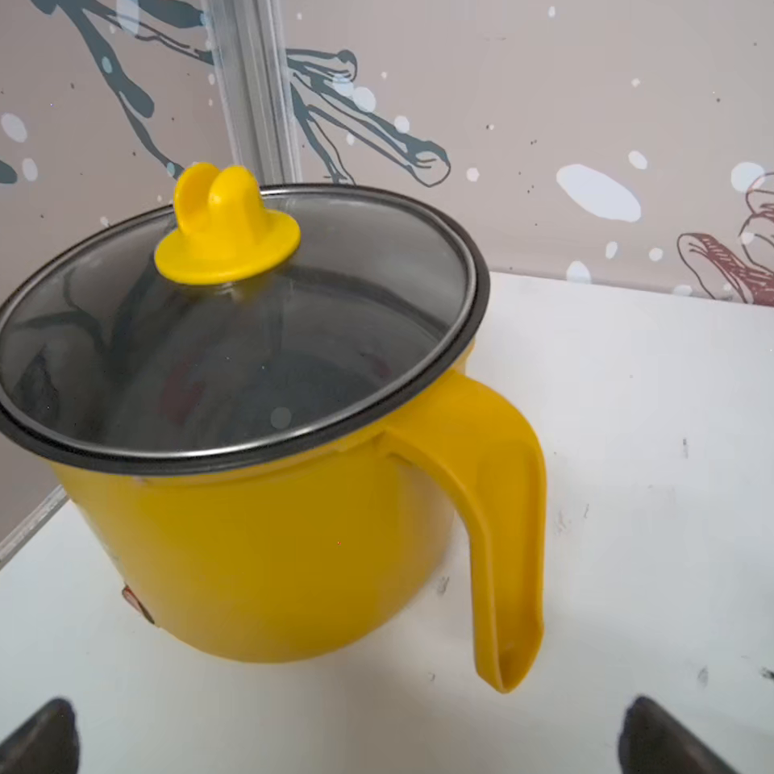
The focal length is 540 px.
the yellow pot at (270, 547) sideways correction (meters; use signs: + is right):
-0.021
